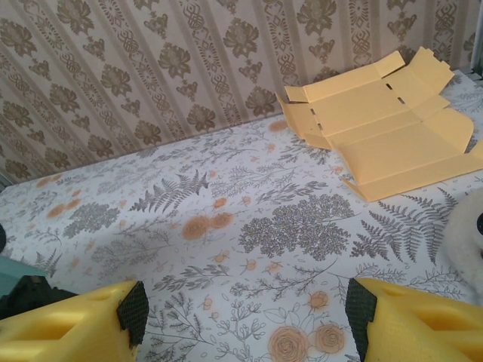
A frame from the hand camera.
the white plush toy near (463, 231) distance along gripper axis:
142 mm
the white plush toy near (463, 231) lateral side:
Right
